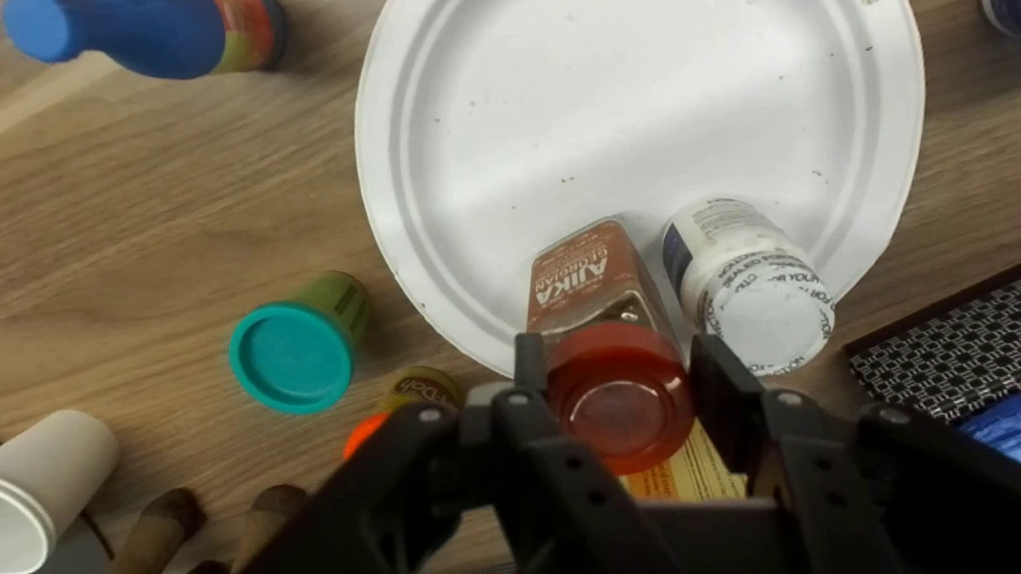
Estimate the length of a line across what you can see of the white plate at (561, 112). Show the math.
Physical size ≈ 21.8 cm
Edge pixels: (361, 187), (908, 187)
Apparent size = 908 − 361 = 547 px
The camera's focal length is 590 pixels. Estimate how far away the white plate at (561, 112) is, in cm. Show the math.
Depth = focal length × physical size ÷ apparent size = 590 × 21.8 ÷ 547 = 23.5 cm
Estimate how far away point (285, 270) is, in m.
0.28
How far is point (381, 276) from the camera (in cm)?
28.1
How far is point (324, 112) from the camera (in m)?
0.25
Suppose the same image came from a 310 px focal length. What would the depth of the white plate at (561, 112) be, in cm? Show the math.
Depth = focal length × physical size ÷ apparent size = 310 × 21.8 ÷ 547 = 12.4 cm
